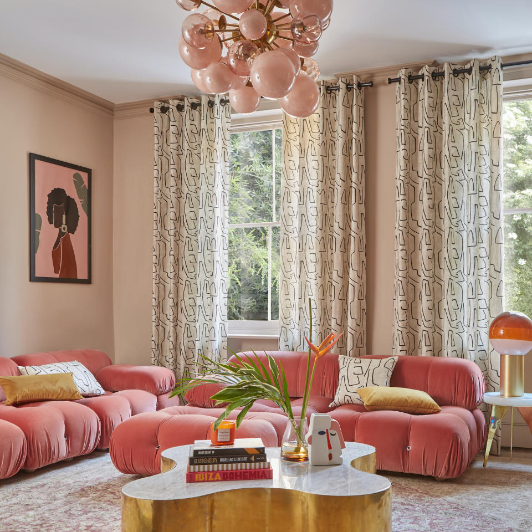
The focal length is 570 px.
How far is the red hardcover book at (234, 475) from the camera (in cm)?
218.4
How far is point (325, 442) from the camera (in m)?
2.326
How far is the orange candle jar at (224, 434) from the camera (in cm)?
233.4
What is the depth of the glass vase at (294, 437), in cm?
237.6
